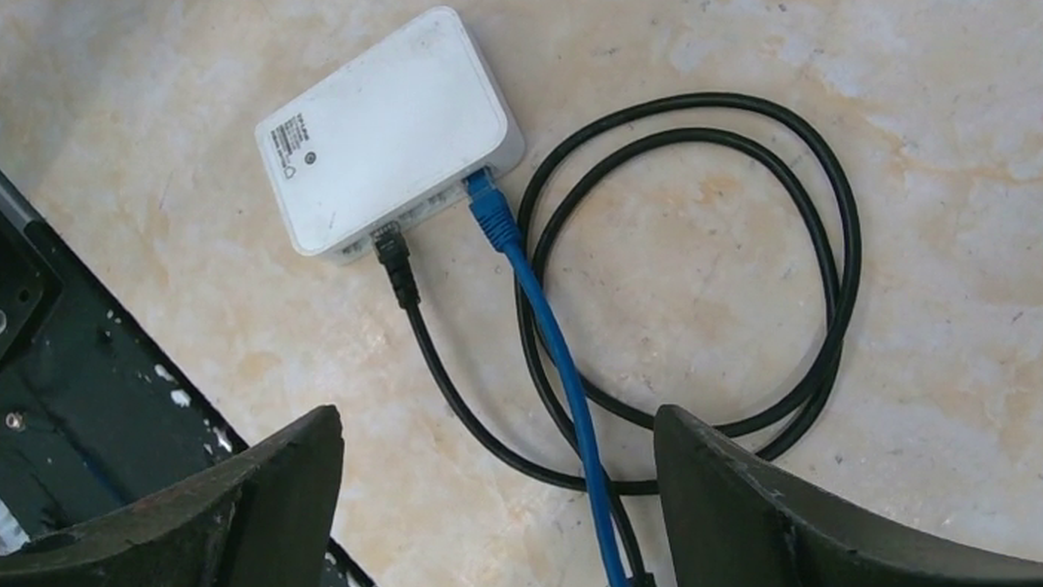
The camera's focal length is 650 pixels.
How much length does the white rectangular plastic switch box near (373, 144) have?

~10.4 centimeters

How wide do my fingers need to spread to hold the white rectangular plastic switch box near (373, 144)?

~7.2 centimeters

